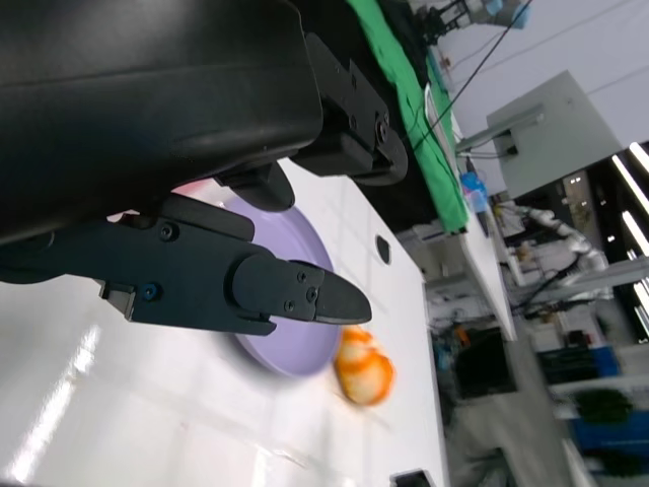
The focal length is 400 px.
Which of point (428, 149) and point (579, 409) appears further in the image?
point (579, 409)

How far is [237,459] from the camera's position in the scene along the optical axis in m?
0.318

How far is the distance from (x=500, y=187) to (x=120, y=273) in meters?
2.853

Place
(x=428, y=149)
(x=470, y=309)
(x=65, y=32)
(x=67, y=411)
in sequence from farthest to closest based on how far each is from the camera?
1. (x=470, y=309)
2. (x=428, y=149)
3. (x=67, y=411)
4. (x=65, y=32)

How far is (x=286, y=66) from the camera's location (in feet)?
0.261

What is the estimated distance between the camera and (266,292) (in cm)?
10.6

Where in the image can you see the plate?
(304, 254)

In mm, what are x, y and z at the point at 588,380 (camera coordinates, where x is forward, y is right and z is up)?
(4885, 3173, -1688)

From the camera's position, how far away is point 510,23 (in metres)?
1.357

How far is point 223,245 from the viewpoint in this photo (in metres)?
0.097

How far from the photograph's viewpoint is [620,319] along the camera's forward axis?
479.2 centimetres

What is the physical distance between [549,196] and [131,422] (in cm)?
294.0

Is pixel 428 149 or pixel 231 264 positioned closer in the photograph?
pixel 231 264

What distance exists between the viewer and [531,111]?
153.1 centimetres

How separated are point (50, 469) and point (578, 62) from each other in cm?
251.4

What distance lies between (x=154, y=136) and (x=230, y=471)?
0.318 metres

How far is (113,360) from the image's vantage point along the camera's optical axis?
25.5 cm

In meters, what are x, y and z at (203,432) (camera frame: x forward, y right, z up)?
(0.298, -0.095, -0.142)
